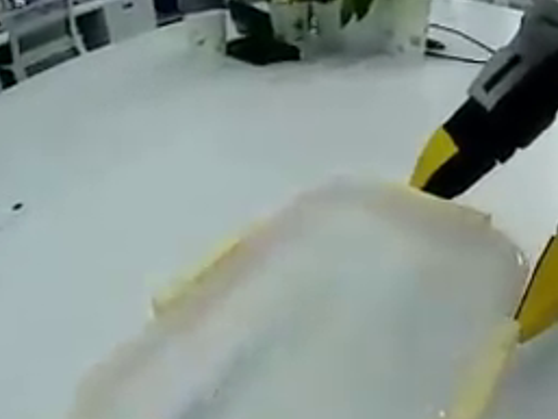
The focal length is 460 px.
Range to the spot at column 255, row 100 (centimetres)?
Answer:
54.6 cm
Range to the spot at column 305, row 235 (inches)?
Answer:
8.6 in
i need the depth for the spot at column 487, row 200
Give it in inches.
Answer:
13.5 in
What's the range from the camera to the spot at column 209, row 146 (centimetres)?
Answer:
44.2 cm
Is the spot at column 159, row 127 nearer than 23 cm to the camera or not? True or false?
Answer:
false
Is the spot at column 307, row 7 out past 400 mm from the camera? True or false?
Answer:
true
